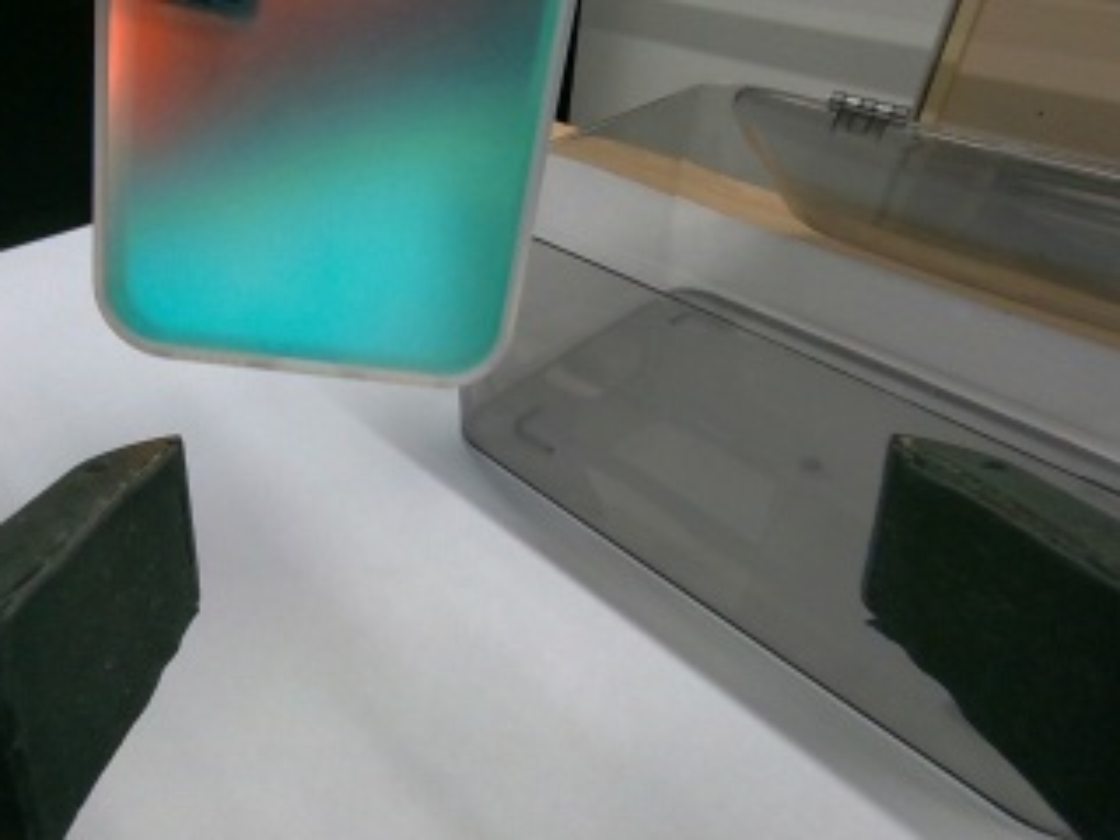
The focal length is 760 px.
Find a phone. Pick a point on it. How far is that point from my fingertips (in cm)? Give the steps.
Where the fingertips would meet: pixel (523, 477), depth ≈ 11.2 cm
Phone: pixel (323, 141), depth ≈ 12.1 cm
Forward = object depth - fingertip depth = 12.1 - 11.2 = 0.9 cm
Right of the fingertips ≈ -3.1 cm
Down from the fingertips ≈ -5.3 cm
Total distance = √(forward² + right² + down²) = √(0.9² + (-3.1)² + (-5.3)²) = 6.2 cm
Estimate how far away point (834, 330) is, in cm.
34.8
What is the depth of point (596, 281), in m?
0.20
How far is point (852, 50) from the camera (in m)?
1.24
